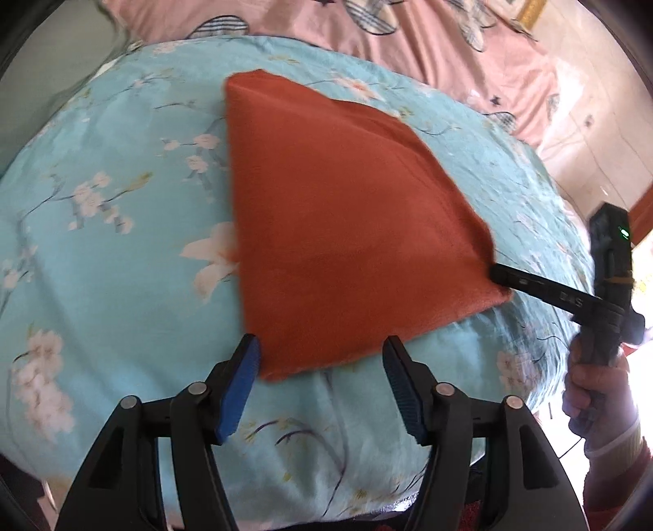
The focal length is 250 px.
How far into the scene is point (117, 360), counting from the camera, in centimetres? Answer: 10 cm.
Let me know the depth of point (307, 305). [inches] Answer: 6 in.
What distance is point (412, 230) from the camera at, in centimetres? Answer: 19 cm.
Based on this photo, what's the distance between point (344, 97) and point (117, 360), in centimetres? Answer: 46 cm.
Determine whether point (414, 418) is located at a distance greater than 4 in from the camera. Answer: No.
